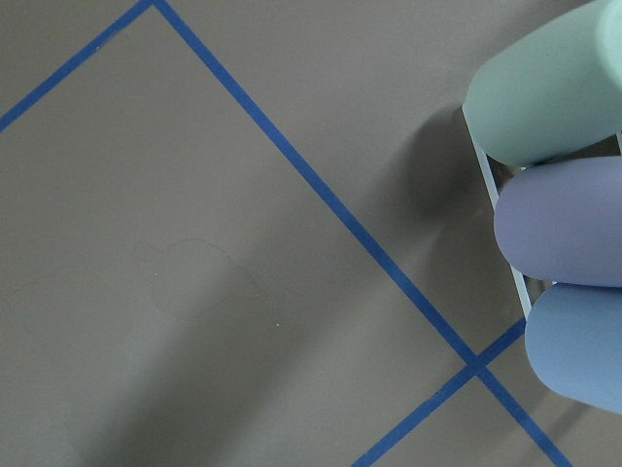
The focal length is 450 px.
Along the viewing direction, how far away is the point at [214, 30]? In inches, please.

14.7

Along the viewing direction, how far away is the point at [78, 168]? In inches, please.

14.6

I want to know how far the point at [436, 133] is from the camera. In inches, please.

14.2

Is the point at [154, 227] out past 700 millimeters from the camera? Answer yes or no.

No

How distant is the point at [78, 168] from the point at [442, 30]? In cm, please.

32.0

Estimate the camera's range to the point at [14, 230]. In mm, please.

369

